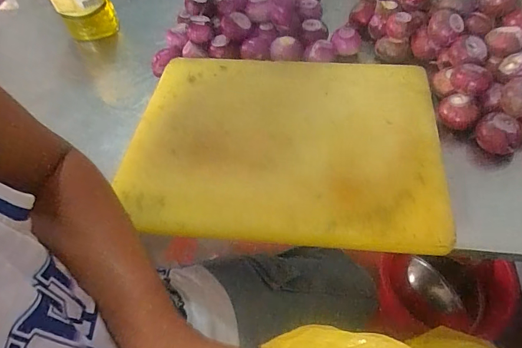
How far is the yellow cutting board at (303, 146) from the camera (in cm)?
51.5
